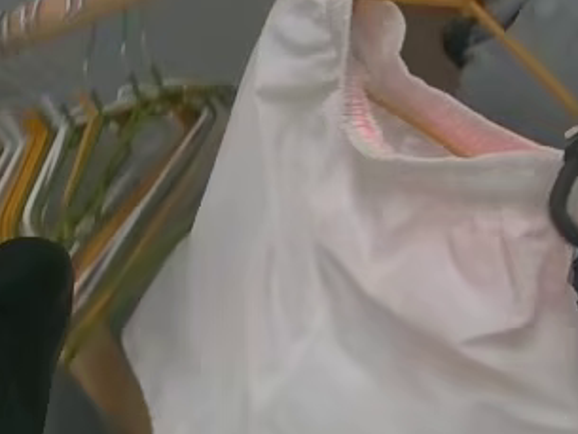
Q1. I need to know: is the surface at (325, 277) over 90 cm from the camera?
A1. No.

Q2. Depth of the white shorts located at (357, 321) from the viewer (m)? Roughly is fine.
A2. 0.38

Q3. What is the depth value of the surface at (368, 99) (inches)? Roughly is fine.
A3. 15

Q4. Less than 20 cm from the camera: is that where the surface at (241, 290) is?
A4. No.

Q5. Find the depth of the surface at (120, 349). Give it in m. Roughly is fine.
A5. 0.59

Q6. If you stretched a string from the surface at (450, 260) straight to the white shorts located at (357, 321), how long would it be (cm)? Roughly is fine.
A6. 6

